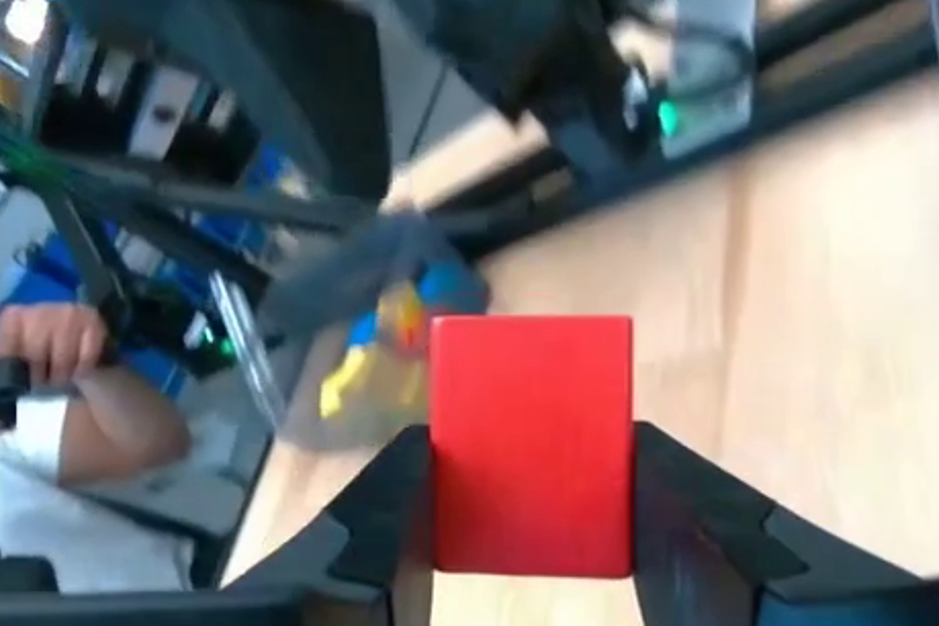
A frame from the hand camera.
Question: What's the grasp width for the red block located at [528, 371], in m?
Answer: 0.029

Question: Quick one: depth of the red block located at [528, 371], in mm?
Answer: 95

